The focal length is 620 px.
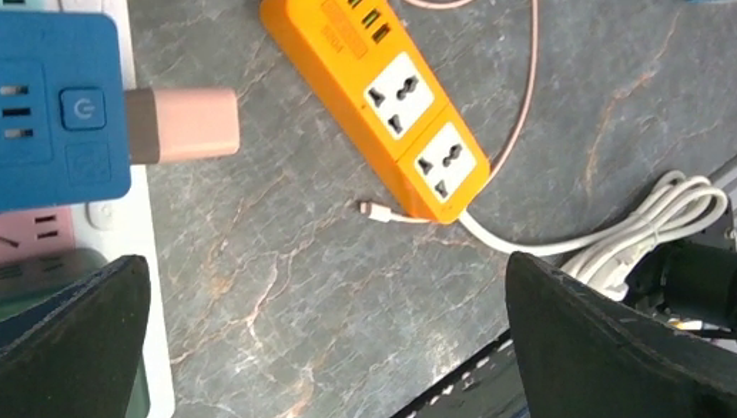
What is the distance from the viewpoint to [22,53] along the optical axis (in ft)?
0.567

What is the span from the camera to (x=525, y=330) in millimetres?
136

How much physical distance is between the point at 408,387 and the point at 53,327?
0.326 metres

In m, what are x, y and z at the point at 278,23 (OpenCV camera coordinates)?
(-0.044, -0.090, 0.294)

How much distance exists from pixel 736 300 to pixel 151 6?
45.1cm

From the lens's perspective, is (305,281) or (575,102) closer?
(305,281)

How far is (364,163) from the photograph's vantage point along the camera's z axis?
35.4 centimetres

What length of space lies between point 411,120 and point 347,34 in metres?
0.059

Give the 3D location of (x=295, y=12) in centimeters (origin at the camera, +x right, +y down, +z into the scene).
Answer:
(-3.4, -9.2, 28.3)

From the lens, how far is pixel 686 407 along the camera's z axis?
7.6cm

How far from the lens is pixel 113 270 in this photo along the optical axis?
125 mm

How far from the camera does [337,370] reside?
0.365 metres

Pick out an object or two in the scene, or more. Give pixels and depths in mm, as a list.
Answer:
- pink plug (181,124): 216 mm
- blue adapter (12,113): 174 mm

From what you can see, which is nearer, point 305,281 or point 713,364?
point 713,364

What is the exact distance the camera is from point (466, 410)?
0.432 meters

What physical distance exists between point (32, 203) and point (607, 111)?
415 mm

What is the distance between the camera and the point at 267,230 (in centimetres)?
32.6

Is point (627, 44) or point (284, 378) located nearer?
point (284, 378)
